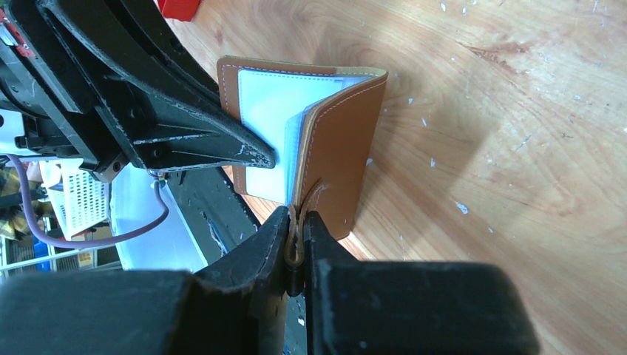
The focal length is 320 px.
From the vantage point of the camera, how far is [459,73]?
14.7cm

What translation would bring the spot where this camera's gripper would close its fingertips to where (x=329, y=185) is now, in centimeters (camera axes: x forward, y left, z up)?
(0.5, -1.5, 1.3)

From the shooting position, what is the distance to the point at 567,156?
4.74 inches

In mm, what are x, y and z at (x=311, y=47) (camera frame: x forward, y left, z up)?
(218, -1, 88)

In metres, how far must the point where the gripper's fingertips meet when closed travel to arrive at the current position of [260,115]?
0.058

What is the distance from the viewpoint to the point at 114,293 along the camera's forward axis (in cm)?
3.2

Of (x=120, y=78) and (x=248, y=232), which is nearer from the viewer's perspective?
(x=120, y=78)

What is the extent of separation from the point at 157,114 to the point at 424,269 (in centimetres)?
17.8

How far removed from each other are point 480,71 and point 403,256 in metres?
0.104

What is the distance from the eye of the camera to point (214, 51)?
324 mm

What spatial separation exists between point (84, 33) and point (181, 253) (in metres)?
0.383

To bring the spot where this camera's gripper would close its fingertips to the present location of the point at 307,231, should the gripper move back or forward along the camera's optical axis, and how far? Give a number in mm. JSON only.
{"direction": "back", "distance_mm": 39}

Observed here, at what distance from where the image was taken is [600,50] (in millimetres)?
111

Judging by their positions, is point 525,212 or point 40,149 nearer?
point 525,212

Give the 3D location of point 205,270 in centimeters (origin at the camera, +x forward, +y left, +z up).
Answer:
(7.7, 2.5, -2.3)

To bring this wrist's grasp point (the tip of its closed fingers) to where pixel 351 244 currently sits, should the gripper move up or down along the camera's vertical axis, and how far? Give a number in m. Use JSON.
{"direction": "down", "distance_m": 0.027}

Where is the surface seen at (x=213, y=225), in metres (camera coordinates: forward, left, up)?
(0.364, 0.111, -0.058)

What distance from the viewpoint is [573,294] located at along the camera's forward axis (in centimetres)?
12.4

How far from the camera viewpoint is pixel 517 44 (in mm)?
128

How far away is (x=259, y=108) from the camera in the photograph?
0.166 m

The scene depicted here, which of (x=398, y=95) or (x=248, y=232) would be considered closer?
(x=398, y=95)

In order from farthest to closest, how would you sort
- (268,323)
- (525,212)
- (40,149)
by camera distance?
(40,149) > (525,212) > (268,323)

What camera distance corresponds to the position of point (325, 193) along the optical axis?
0.155 m

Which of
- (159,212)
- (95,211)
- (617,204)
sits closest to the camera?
(617,204)

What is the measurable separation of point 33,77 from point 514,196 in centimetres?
21.6

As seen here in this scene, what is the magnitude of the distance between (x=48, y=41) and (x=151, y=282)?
15.0cm

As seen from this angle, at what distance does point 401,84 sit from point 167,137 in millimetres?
132
